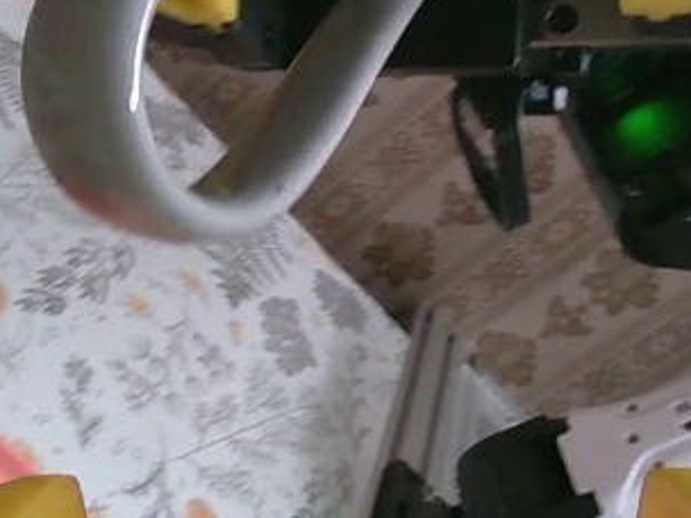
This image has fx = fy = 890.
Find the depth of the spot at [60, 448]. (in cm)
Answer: Approximately 43.6 cm.
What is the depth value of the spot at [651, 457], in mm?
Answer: Approximately 452 mm.
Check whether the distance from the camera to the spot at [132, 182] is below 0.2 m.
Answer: Yep.
